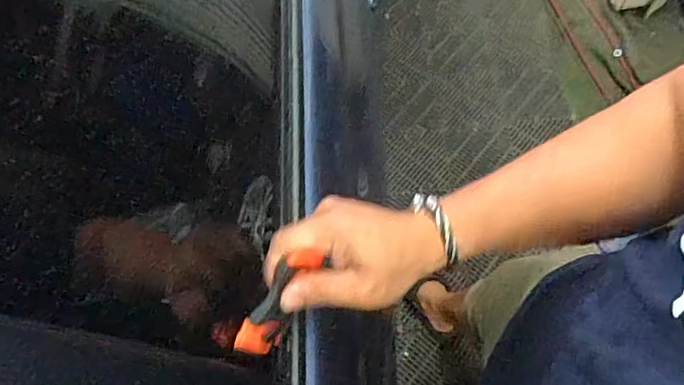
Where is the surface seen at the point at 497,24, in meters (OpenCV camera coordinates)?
(0.531, -0.573, 1.829)

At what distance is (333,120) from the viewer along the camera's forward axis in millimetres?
1605

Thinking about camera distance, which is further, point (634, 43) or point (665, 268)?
point (634, 43)

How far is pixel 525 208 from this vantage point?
0.422 m

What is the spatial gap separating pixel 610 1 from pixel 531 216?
5.656 ft

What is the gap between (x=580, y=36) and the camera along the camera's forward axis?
1.805m

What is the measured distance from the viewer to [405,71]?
1.734 m

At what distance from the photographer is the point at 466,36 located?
1812 millimetres

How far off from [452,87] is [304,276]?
144.9 cm

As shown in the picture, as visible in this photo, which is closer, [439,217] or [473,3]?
[439,217]

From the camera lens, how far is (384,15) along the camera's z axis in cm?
178.2

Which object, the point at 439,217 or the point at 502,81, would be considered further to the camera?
the point at 502,81

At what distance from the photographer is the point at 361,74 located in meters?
1.697

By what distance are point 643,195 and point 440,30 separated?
151.4 cm

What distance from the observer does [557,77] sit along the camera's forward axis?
1720 mm

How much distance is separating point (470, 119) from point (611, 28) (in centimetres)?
60.9

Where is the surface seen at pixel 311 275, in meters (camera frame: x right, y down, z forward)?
(-0.022, 0.061, 0.392)

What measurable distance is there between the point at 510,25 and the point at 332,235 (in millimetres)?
1672

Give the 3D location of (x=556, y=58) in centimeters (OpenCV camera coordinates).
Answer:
(70.8, -44.3, 176.2)

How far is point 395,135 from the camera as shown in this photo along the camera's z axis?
1.638 m

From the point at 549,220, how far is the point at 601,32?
165.1 cm

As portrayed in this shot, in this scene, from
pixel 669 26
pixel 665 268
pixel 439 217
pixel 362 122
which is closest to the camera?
pixel 665 268

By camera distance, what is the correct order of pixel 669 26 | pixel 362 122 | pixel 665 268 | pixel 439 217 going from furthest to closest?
pixel 669 26 → pixel 362 122 → pixel 439 217 → pixel 665 268
